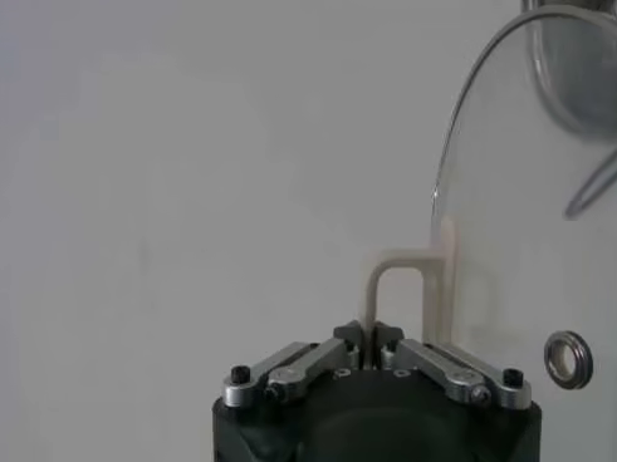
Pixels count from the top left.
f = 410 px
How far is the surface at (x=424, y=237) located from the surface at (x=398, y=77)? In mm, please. Somewhere around 184 mm.
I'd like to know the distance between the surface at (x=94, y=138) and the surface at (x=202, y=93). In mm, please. About 152 mm apart.
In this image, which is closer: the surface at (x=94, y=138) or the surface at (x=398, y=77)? Should be the surface at (x=398, y=77).
